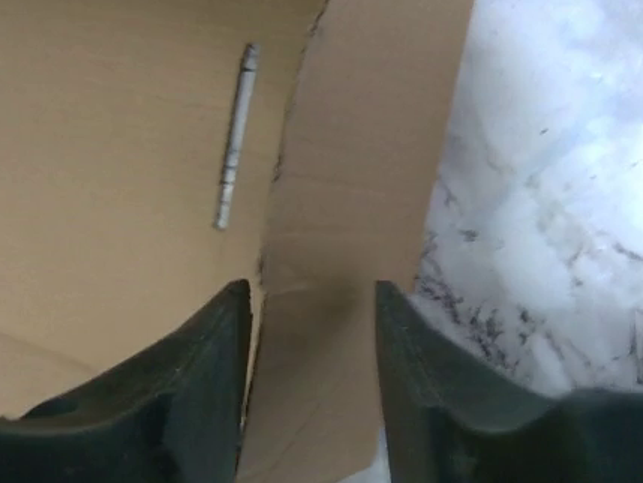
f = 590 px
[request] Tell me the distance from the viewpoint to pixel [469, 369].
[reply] 8.7 cm
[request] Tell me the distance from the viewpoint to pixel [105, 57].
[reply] 19.4 cm
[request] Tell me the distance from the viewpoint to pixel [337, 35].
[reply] 11.4 cm
